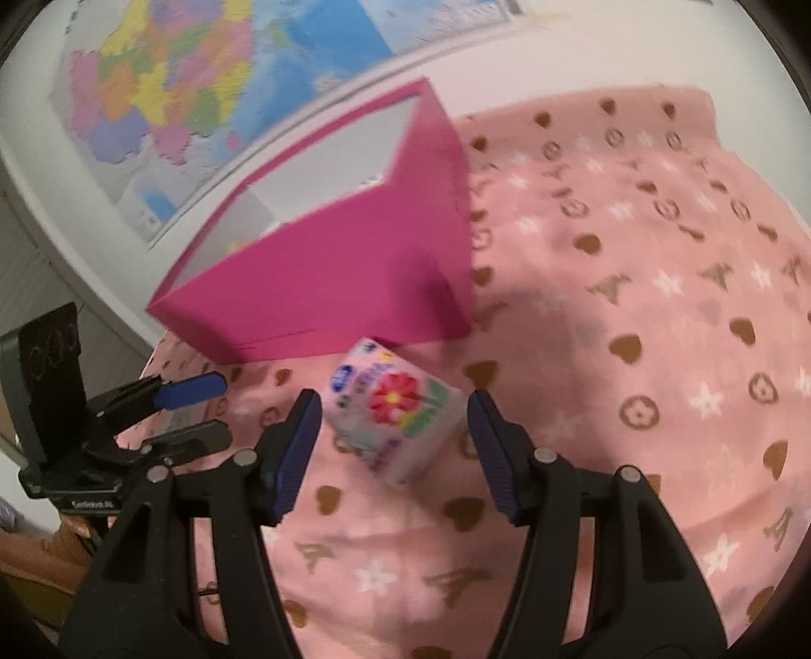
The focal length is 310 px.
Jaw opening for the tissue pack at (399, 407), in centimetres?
around 5.1 cm
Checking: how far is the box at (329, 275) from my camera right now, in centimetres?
around 15.6 cm
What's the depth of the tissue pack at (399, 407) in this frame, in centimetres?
around 13.9 cm
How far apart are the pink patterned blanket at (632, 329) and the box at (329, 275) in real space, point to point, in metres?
around 0.160 m
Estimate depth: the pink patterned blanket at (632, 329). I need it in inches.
around 4.9 in
